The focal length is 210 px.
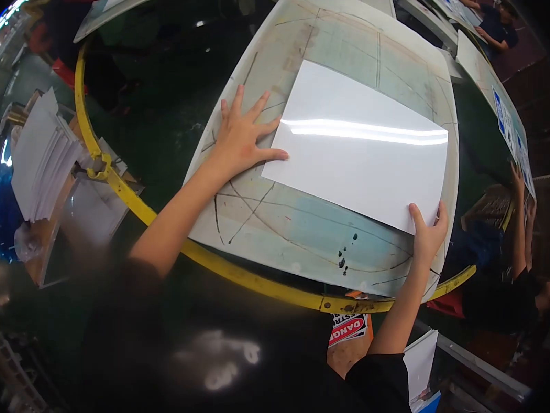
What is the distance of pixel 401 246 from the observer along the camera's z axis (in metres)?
0.367

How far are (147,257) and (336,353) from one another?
1383mm

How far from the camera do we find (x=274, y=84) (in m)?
0.357

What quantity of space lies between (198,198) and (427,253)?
0.392 meters

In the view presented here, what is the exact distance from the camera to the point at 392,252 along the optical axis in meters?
0.365

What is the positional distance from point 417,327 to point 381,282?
1.574 feet

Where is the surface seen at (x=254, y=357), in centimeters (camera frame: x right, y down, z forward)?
(-2.3, 18.8, 21.3)

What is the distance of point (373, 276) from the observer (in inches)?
14.15

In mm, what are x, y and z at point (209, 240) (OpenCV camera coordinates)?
(-108, 56, 338)

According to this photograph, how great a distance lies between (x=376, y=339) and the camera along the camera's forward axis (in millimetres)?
321

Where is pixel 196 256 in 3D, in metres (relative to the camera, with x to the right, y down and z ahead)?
(-0.182, 0.118, 0.461)

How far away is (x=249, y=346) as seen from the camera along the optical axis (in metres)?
0.228

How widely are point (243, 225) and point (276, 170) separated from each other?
0.347 feet

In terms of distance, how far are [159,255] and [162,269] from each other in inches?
1.10

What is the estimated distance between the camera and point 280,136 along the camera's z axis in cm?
34.8

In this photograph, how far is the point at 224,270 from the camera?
1.528 ft

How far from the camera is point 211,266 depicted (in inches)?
18.26
